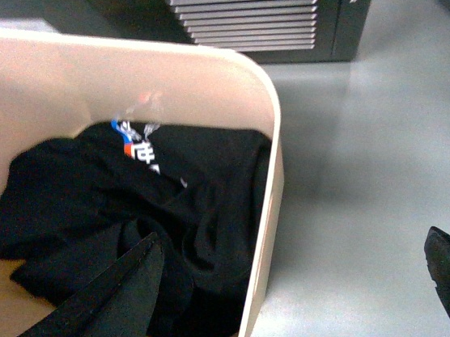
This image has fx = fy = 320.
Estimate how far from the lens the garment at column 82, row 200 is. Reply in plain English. 38.3cm or so.
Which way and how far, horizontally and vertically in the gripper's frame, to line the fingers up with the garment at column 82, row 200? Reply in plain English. You'd move 22.1cm to the left and 15.8cm down.
